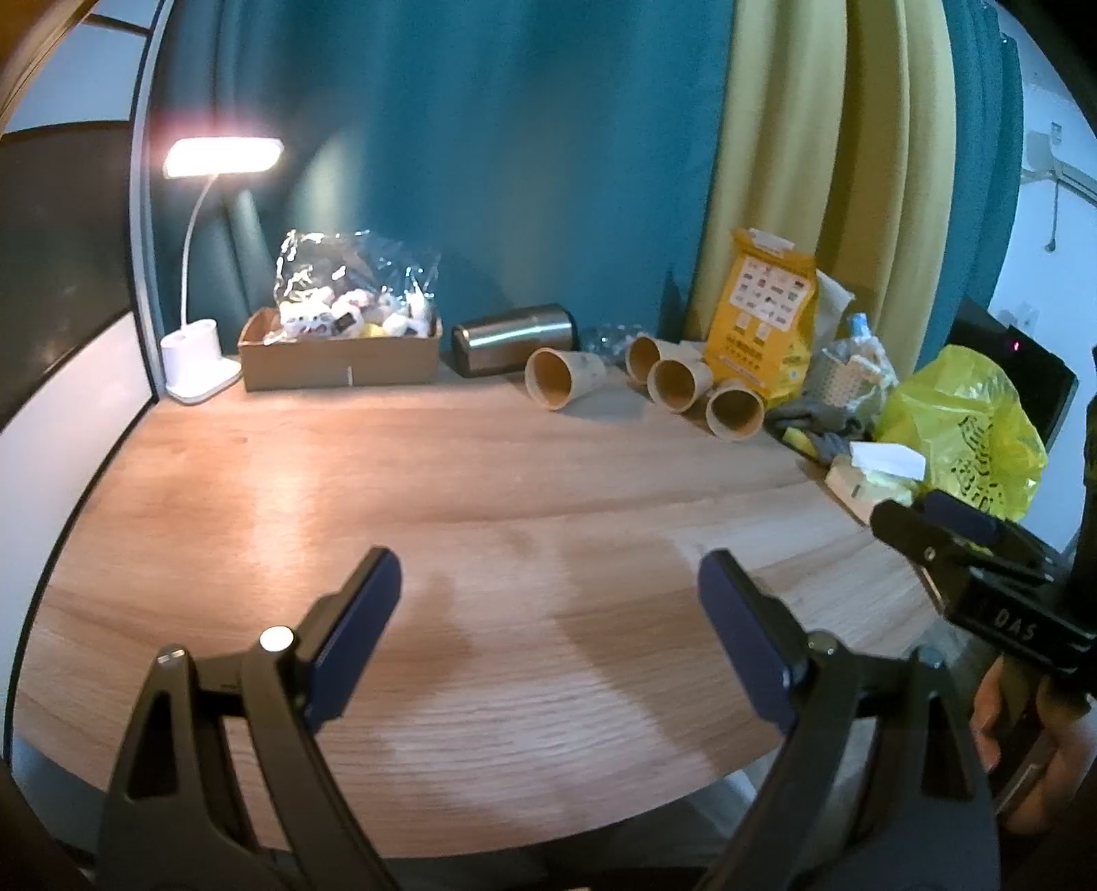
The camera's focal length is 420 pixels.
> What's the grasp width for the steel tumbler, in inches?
About 3.1 in
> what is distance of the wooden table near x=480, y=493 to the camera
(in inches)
About 14.3 in
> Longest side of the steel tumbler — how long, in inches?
About 6.8 in
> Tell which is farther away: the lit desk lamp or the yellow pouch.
The yellow pouch
